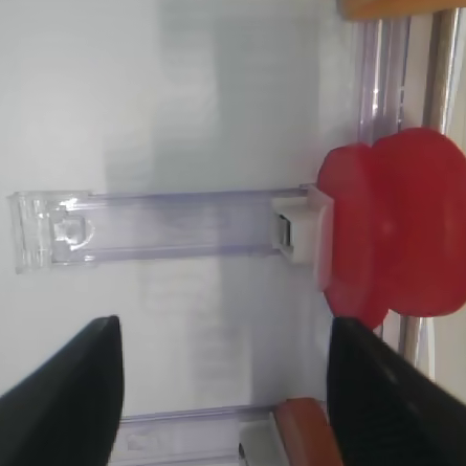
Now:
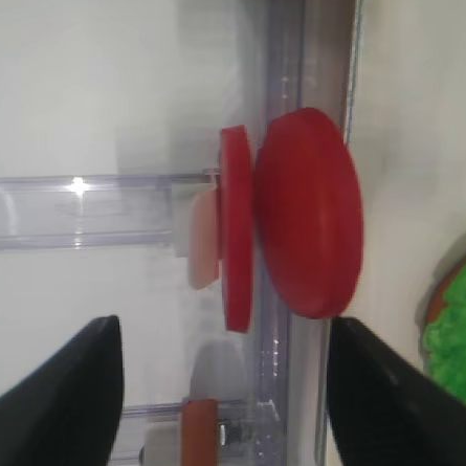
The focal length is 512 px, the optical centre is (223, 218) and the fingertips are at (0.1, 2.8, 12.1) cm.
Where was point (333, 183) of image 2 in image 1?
[461, 192]
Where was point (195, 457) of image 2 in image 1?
[317, 447]
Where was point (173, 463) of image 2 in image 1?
[276, 458]
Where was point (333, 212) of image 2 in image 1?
[459, 218]
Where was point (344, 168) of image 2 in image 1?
out of view
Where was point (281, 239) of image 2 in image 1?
[399, 244]
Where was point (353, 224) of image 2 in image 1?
out of view
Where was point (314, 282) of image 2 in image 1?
[438, 282]
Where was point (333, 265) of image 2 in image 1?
[460, 265]
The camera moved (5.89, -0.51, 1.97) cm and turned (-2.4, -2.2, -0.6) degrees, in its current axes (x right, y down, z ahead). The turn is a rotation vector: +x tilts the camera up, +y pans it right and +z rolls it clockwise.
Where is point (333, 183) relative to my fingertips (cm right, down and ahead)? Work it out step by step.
Match in image 1: (461, 192)
Lens distortion: small
With the camera's turn undone = (461, 192) rotated by (2.4, 2.2, 0.6) degrees = (486, 172)
Parallax in x = 486 - 333 = 153 px
Pixels from centre = 486 - 223 = 263 px
Depth = (focal length * move right - pixels from centre * move ahead) / parallax = (512 * 5.89 - 263 * 1.97) / 153 = (3015.68 - 518.11) / 153 = 2497.57 / 153 = 16.3 cm
Right of the camera = (x - centre x) * depth / focal length = (333 - 223) * 16.3 / 512 = 3.5 cm
Down from the camera = (y - centre y) * depth / focal length = (183 - 218) * 16.3 / 512 = -1.1 cm
Offset = (right, down, depth) - fingertips = (3.5, -1.1, 16.3) - (0.1, 2.8, 12.1) = (3.4, -3.9, 4.2) cm
Between the fingers? no
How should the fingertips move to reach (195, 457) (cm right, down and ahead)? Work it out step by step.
Match in image 1: (317, 447)
Lens distortion: small
With the camera's turn undone = (317, 447) rotated by (2.4, 2.2, 0.6) degrees = (333, 424)
Parallax in x = 333 - 195 = 138 px
Pixels from centre = 333 - 223 = 110 px
Depth = (focal length * move right - pixels from centre * move ahead) / parallax = (512 * 5.89 - 110 * 1.97) / 138 = (3015.68 - 216.7) / 138 = 2798.98 / 138 = 20.3 cm
Right of the camera = (x - centre x) * depth / focal length = (195 - 223) * 20.3 / 512 = -1.1 cm
Down from the camera = (y - centre y) * depth / focal length = (457 - 218) * 20.3 / 512 = 9.5 cm
Offset = (right, down, depth) - fingertips = (-1.1, 9.5, 20.3) - (0.1, 2.8, 12.1) = (-1.2, 6.7, 8.2) cm
Between the fingers? no
